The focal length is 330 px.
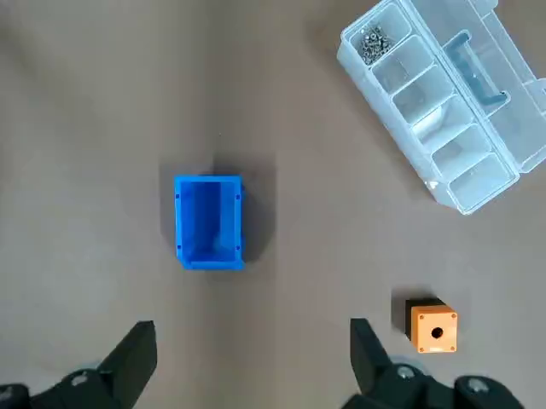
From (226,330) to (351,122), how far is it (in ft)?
1.570

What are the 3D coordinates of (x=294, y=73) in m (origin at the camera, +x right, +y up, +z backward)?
(0.038, 0.243, -0.605)

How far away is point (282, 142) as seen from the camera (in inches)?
24.45

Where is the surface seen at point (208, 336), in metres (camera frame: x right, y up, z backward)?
(-0.134, -0.268, -0.673)

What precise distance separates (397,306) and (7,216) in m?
0.798

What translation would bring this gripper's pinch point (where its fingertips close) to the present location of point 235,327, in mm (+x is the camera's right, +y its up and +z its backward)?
(-71, -193, -514)

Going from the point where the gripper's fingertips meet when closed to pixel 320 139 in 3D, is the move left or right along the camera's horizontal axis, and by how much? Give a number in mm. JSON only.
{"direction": "right", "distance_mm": 95}

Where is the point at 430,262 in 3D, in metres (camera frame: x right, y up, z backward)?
(0.306, -0.112, -0.644)

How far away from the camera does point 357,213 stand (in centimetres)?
63.5

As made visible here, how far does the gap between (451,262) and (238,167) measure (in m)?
0.455

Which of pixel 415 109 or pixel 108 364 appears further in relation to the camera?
pixel 415 109

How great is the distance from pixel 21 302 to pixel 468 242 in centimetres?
90.6

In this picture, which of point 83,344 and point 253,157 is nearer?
point 253,157

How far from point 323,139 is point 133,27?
0.405 metres

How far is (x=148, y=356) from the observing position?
13.3 centimetres

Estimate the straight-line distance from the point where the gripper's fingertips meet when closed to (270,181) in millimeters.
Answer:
486

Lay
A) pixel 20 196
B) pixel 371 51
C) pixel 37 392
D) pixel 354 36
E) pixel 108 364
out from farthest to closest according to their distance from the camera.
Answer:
pixel 37 392, pixel 20 196, pixel 371 51, pixel 354 36, pixel 108 364

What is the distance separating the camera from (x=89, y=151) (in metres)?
0.631

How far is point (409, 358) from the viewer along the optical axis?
67.0cm

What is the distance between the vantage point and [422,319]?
599 millimetres

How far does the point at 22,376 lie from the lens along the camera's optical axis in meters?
0.692

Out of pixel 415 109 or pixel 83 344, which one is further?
pixel 83 344

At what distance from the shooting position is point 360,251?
0.645 meters

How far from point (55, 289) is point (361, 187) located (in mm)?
647

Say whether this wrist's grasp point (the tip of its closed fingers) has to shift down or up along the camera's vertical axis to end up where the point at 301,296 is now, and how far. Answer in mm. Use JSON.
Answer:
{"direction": "down", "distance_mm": 125}

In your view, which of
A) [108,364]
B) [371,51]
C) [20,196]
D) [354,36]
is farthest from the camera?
[20,196]

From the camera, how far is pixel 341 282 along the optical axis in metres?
0.653
